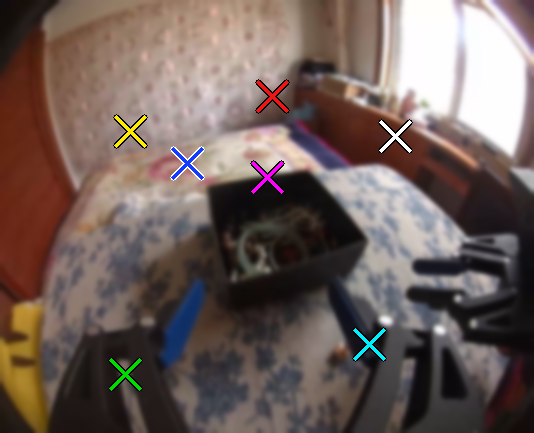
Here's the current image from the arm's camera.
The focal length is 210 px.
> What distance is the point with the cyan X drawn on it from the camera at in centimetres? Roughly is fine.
6
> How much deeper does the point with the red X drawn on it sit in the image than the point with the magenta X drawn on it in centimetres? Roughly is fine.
156
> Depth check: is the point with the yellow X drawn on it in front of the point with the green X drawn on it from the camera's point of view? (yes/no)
no
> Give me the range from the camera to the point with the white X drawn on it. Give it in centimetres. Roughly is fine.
108
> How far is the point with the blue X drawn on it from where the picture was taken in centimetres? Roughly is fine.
98
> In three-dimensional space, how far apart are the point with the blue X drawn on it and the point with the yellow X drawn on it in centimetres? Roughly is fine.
112
